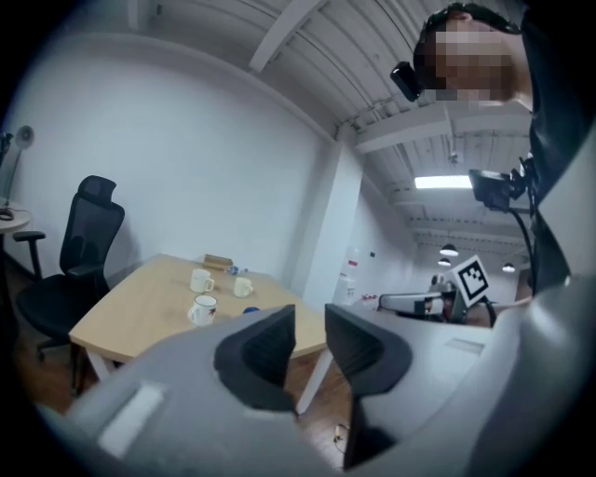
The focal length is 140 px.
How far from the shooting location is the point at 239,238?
119.3 centimetres

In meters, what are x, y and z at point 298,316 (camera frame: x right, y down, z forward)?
(-0.019, 0.412, 0.676)

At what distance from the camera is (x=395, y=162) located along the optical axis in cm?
201.5

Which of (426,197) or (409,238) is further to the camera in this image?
(409,238)

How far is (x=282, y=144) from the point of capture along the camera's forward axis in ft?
4.287

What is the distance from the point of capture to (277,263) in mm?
1440

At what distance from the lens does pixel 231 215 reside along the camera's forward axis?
1.127 metres

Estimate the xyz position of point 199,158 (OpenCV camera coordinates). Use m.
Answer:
(-0.828, -0.638, 0.900)

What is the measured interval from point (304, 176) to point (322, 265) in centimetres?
103.0

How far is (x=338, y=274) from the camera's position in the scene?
66.86 inches

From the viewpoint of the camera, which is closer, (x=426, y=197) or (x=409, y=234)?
(x=426, y=197)

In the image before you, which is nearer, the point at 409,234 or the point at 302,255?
the point at 302,255

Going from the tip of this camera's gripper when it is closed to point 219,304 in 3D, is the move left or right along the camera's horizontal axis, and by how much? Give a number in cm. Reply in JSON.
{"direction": "left", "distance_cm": 38.7}

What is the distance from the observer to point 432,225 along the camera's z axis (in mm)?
3296

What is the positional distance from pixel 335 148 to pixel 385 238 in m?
2.408

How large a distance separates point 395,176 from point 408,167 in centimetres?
41.8

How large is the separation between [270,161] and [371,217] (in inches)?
85.15

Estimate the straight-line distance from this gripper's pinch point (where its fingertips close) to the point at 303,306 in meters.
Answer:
0.792

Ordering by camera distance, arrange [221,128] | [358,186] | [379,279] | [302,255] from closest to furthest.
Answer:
[221,128]
[302,255]
[358,186]
[379,279]

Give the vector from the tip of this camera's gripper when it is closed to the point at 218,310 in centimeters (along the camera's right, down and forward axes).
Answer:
(-36.2, 25.7, 39.2)

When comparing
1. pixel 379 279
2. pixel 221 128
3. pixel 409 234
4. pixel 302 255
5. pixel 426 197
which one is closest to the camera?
pixel 221 128

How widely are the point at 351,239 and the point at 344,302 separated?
3.354 ft

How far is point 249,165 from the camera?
115.0cm

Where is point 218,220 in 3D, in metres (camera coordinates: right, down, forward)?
(-0.700, -0.144, 1.068)

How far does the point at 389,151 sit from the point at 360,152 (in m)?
0.588

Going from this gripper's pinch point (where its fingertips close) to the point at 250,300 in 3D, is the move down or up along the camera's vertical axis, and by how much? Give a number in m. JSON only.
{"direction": "down", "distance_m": 0.289}

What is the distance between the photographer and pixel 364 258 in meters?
2.582
